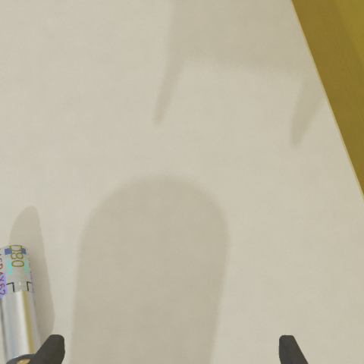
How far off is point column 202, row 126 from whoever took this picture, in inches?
13 in
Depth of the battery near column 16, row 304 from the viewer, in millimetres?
263 mm
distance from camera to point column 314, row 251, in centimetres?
27 cm
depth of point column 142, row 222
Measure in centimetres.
30 cm
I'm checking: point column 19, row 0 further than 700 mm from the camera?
No
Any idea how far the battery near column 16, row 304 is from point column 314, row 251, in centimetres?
18 cm
